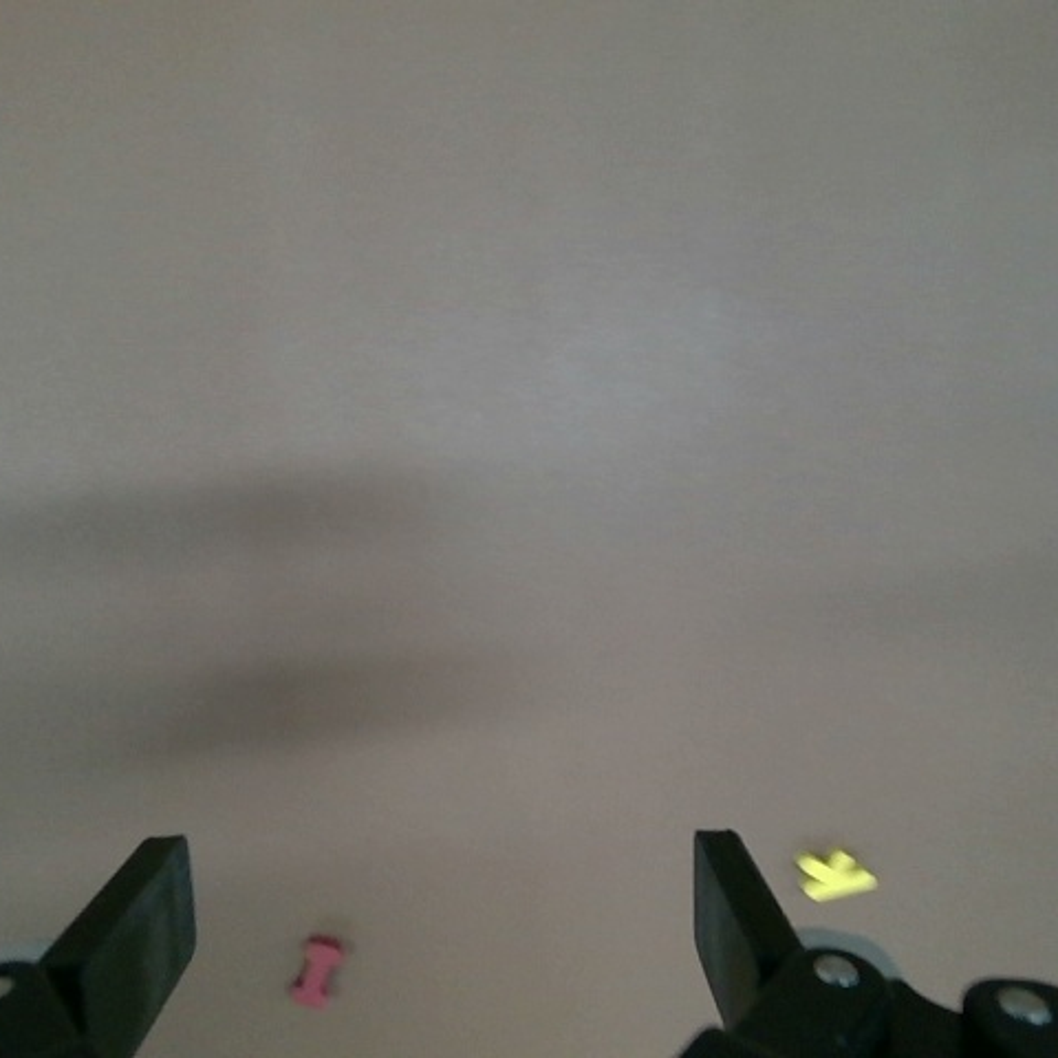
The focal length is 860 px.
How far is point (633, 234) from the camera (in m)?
0.373
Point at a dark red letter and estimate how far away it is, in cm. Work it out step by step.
Location: (320, 970)
Endpoints: (305, 1006), (329, 937)
Apparent size = sqrt((329 - 305)^2 + (1006 - 937)^2) = 73 px
True size ≈ 3.5 cm
Distance from the camera = focal length * true size / apparent size = 860 * 3.5 / 73 = 41.2 cm
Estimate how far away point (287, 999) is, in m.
0.404
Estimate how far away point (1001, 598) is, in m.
0.407
